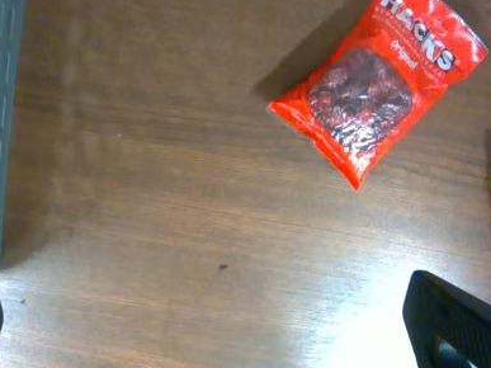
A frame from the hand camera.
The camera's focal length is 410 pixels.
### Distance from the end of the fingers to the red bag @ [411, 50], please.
334 mm

